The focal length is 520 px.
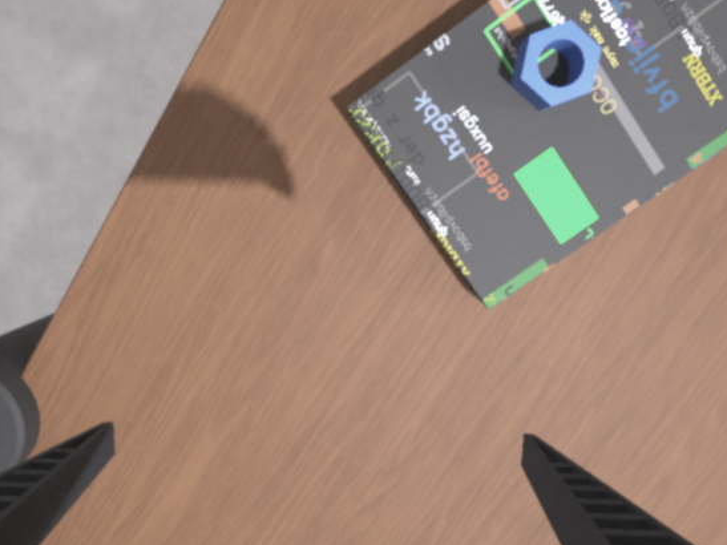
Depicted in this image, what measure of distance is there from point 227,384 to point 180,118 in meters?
0.178

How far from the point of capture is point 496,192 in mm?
307

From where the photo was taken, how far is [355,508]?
372mm

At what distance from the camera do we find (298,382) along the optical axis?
1.169 feet

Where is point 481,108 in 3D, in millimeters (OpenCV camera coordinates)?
(68, -94, 299)

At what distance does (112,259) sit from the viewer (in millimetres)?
342

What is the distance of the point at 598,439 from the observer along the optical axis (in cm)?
36.5

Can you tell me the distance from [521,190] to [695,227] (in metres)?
0.129

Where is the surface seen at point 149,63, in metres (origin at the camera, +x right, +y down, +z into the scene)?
(-0.501, -0.491, 1.210)

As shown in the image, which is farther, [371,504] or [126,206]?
[371,504]

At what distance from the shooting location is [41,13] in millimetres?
1190

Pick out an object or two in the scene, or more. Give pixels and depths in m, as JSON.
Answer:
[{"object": "nut", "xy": [574, 55], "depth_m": 0.284}, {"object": "book", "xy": [590, 146], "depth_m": 0.303}]

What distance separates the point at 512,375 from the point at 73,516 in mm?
323

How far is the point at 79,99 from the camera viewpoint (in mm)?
1222

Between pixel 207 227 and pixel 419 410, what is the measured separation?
18.7cm

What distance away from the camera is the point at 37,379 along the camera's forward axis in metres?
0.355
